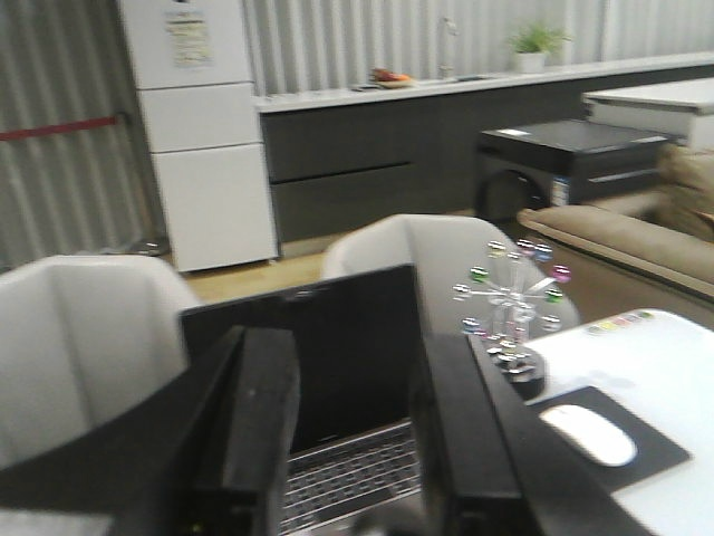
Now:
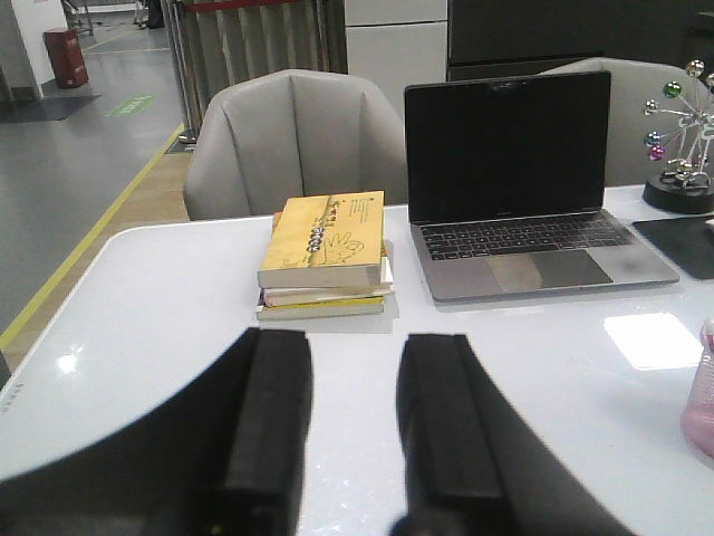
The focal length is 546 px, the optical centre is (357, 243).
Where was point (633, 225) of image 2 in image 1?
hidden
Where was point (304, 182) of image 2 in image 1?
[83, 396]
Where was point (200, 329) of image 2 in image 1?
out of view
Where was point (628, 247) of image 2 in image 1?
hidden
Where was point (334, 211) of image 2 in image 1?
hidden
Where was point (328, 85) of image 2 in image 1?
[104, 272]
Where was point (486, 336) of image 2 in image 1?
out of view
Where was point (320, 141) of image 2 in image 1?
[100, 343]
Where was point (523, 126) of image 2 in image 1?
[333, 337]
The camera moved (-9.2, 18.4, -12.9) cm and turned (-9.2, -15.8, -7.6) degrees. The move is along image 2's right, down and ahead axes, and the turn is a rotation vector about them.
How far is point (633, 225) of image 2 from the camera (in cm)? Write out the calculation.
In image 1: hidden, so can't triangulate
Estimated depth ≈ 81.6 cm
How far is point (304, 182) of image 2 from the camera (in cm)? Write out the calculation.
In image 1: (83, 396)
Lens distortion: small
Without the rotation = (83, 396) rotated by (9.2, 15.8, 7.6) degrees = (247, 271)
Disparity in y = 271 - 182 = 89 px
Pixels from centre = 271 - 243 = 28 px
Depth = (focal length × move down - pixels from centre × move ahead) / disparity = (546 × 18.4 - 28 × (-12.9)) / 89 = (10046.4 - (-361.2)) / 89 = 10407.6 / 89 = 116.9 cm
